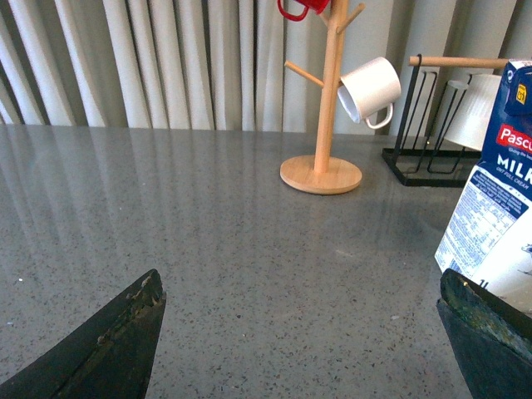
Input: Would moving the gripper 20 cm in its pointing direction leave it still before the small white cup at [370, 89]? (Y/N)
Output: Y
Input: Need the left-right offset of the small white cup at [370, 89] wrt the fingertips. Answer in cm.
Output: right 13.0
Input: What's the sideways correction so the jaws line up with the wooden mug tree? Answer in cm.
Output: right 7.3
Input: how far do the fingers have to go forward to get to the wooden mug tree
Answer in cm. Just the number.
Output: 38.6
